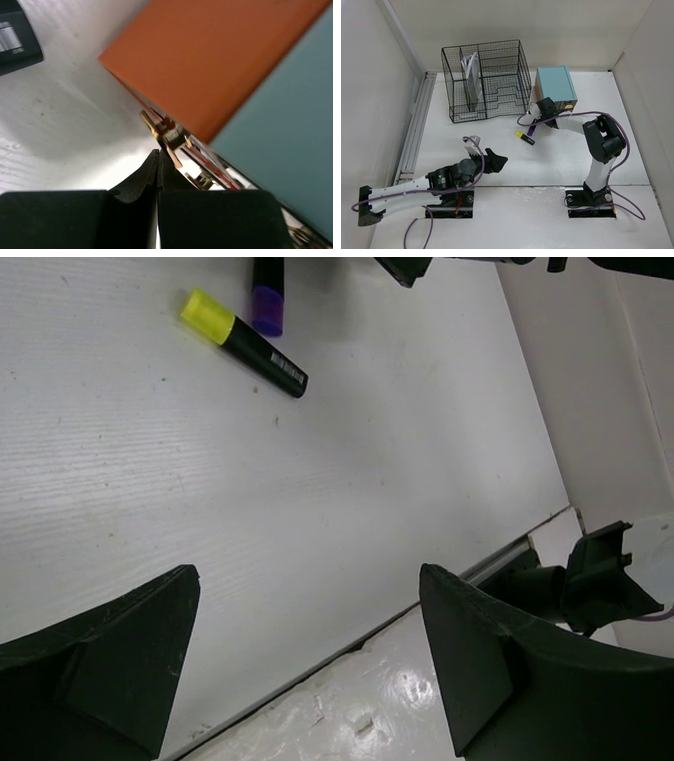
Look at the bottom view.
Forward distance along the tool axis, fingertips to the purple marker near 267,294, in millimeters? ~264 mm
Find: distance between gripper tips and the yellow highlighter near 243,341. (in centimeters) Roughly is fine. ~22 cm
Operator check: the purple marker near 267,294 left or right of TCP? left
